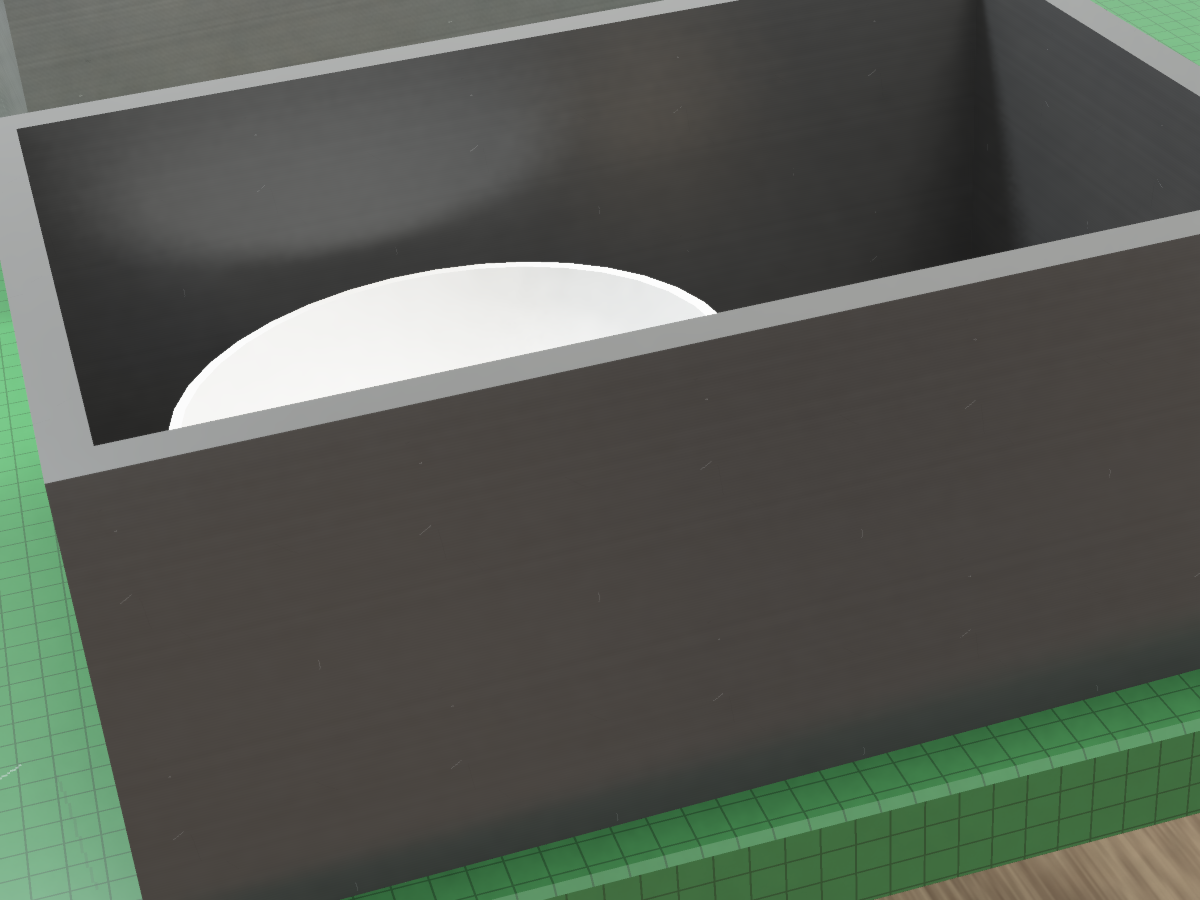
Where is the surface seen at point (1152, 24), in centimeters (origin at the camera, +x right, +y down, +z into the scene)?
(23.2, -17.9, 91.3)

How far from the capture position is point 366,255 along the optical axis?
0.621 metres

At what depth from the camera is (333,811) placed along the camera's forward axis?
18.58 inches

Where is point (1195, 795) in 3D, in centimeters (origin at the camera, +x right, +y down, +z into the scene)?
(14.5, 8.4, 52.7)

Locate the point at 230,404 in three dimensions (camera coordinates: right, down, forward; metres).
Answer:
(-0.099, -0.012, 0.579)

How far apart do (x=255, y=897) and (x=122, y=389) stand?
192mm

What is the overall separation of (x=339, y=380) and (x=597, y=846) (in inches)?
6.81

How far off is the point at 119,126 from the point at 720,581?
0.220 metres

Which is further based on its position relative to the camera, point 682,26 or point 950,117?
point 950,117

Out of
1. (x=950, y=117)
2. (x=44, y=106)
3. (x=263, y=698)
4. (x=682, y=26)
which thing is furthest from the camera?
(x=44, y=106)

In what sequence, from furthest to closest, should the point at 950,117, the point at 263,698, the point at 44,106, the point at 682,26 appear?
the point at 44,106 > the point at 950,117 > the point at 682,26 > the point at 263,698

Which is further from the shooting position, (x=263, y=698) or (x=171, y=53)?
(x=171, y=53)

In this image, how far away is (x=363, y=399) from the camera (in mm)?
433

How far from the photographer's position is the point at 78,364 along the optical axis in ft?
2.000

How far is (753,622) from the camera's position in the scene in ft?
1.585

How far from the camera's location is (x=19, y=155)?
55.6cm

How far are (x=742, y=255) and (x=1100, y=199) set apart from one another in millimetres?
114

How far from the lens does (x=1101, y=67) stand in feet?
1.903

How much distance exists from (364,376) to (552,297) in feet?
0.188

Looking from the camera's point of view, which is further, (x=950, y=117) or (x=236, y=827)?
(x=950, y=117)

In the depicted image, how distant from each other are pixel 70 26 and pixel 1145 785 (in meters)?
0.409

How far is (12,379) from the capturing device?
709 mm

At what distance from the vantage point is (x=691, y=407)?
0.451 m
